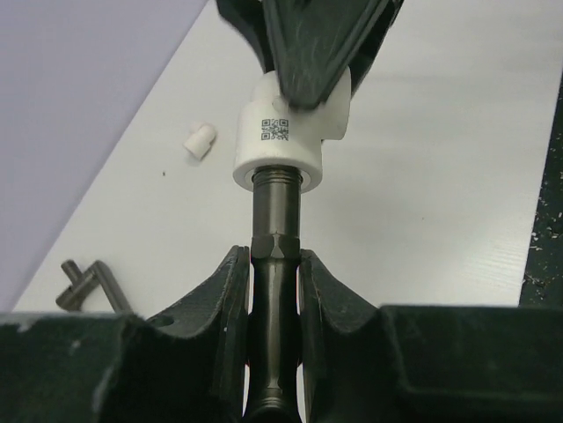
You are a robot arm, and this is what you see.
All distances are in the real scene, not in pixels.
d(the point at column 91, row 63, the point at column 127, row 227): 12 in
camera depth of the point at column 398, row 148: 17 in
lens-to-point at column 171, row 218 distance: 21 in
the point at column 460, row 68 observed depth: 18 in
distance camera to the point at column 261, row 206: 6 in
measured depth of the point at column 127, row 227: 22 in
